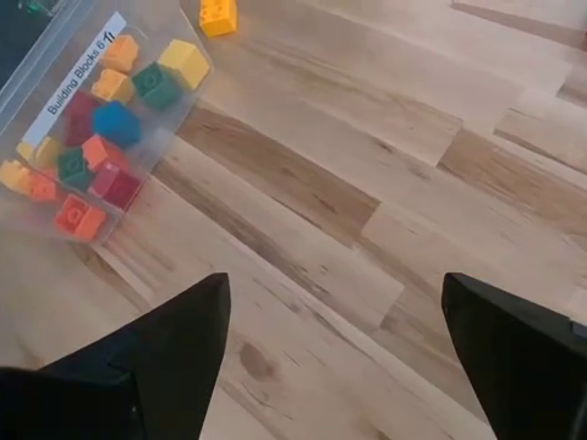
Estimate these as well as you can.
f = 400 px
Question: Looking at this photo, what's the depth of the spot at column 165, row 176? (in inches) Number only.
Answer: 14.8

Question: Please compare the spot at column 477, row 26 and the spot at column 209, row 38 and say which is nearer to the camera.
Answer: spot at column 477, row 26

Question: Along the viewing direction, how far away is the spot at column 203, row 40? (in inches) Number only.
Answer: 16.3

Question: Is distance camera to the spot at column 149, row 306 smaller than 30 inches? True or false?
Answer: True.

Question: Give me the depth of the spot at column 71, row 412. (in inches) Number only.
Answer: 1.8

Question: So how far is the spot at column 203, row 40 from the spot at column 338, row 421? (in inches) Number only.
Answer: 14.8

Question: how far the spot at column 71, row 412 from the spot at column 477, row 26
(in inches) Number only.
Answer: 14.8

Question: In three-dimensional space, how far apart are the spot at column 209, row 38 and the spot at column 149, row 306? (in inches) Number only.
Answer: 10.8

